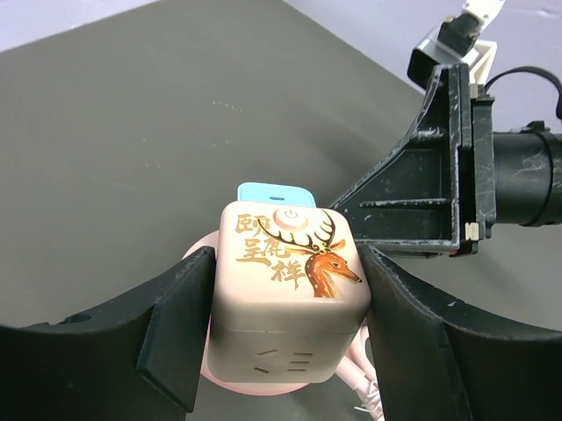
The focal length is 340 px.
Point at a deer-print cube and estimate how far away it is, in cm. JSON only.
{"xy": [293, 296], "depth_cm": 11.1}
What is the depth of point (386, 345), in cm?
10.9
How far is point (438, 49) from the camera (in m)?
0.229
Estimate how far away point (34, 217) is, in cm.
22.3
